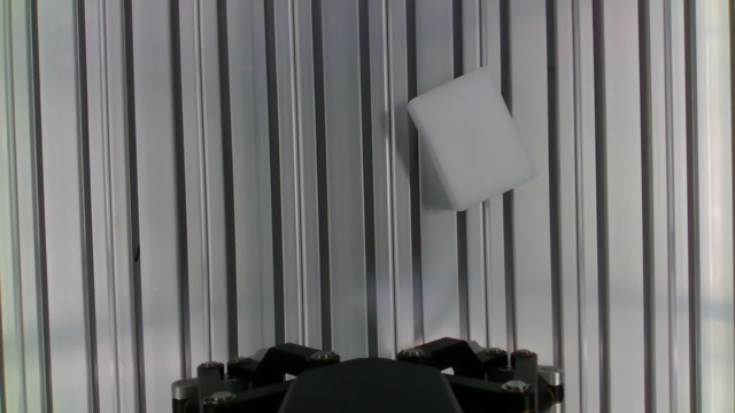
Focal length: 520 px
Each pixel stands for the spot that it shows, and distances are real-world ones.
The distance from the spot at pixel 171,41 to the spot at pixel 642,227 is 436 mm.
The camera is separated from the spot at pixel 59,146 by 445 mm.
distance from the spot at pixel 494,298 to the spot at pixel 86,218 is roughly 359 mm
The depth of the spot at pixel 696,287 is 454 mm.
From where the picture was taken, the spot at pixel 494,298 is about 453 mm away.
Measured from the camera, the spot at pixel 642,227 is 453 mm away.
